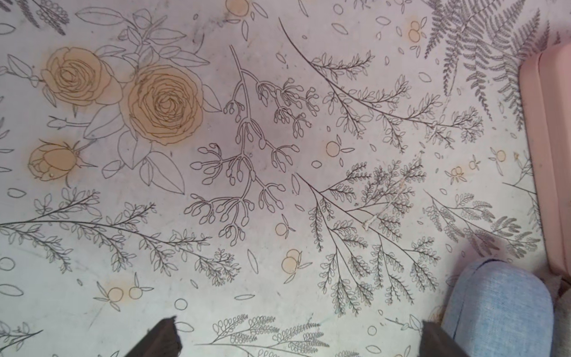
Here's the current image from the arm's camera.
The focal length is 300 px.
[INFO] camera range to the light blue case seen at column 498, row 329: 176 millimeters
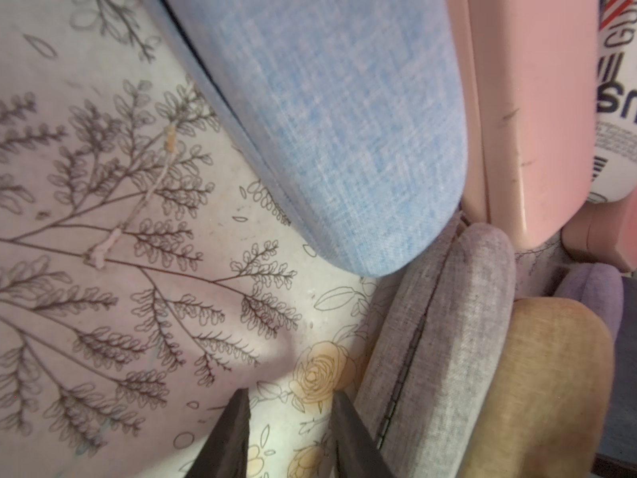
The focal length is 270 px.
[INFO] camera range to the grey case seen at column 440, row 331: 95 millimeters
